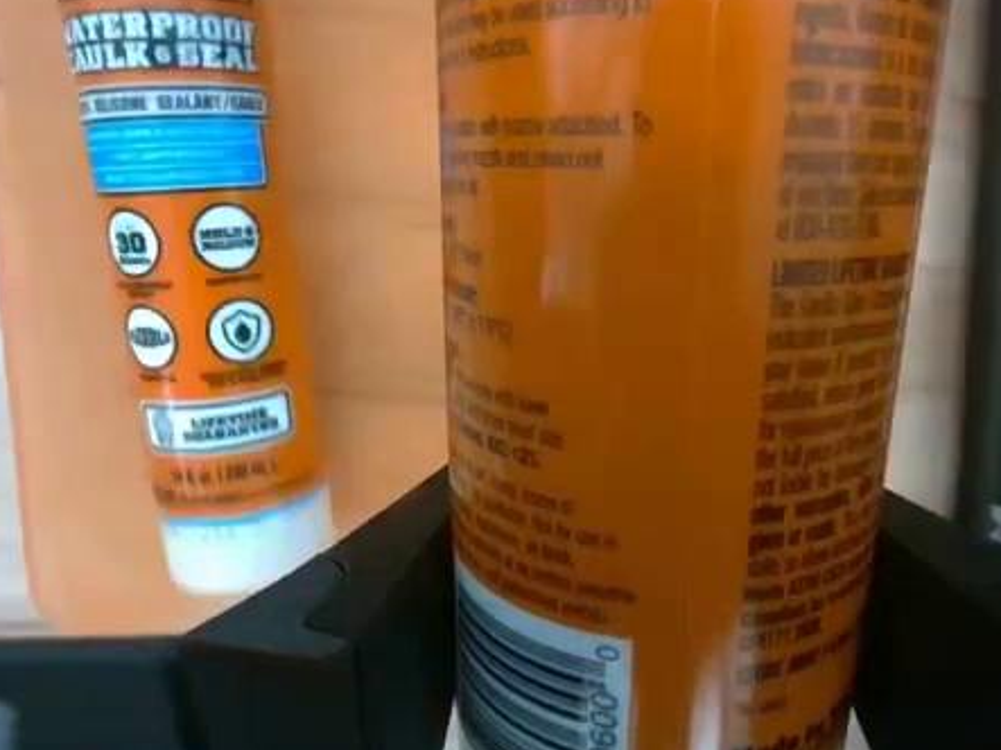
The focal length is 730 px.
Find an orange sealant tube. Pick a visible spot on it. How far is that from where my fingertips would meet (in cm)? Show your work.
Where the fingertips would meet: pixel (640, 483), depth ~ 10.9 cm
Orange sealant tube: pixel (690, 84), depth ~ 5.9 cm
Forward = object depth - fingertip depth = 5.9 - 10.9 = -5.0 cm
Right of the fingertips ~ -0.1 cm
Down from the fingertips ~ -4.1 cm
Straight-line distance = sqrt(forward**2 + right**2 + down**2) = sqrt((-5.0)**2 + (-0.1)**2 + (-4.1)**2) = 6.5 cm
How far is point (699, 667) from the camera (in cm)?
6.9
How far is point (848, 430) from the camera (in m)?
0.069
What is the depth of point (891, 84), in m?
0.063
